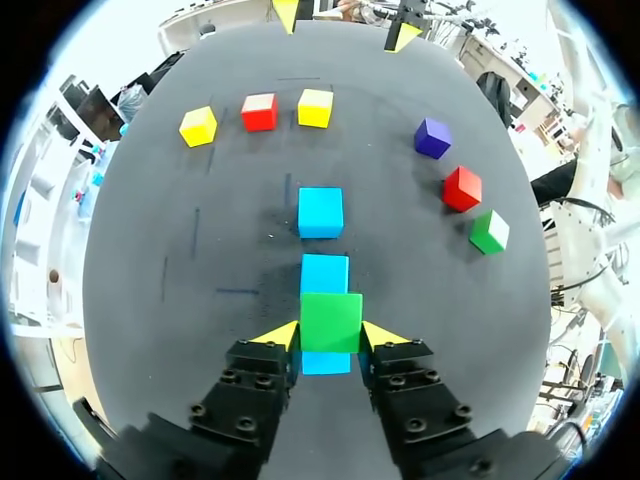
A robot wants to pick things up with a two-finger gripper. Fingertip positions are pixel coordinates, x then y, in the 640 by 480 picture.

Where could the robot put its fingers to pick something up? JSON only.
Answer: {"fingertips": [[400, 137], [454, 155]]}

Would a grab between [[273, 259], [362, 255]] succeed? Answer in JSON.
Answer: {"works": false, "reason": "misses"}

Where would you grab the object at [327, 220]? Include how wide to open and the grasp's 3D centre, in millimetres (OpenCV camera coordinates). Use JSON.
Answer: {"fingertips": [[286, 219], [351, 219]], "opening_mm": 51, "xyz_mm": [-8, -20, 164]}

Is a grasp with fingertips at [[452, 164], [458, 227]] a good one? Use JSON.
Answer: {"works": true}

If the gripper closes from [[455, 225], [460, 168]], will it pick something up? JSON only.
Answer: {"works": true}

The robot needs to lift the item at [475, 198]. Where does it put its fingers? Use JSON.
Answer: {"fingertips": [[443, 173], [470, 215]]}

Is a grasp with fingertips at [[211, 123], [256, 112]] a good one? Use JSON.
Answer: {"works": false, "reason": "finger_hits_object"}

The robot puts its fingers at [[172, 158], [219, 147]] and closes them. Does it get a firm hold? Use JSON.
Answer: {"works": false, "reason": "misses"}

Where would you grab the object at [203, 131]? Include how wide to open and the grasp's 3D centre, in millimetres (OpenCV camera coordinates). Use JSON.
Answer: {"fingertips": [[179, 139], [225, 129]], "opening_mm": 62, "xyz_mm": [-141, -121, 177]}

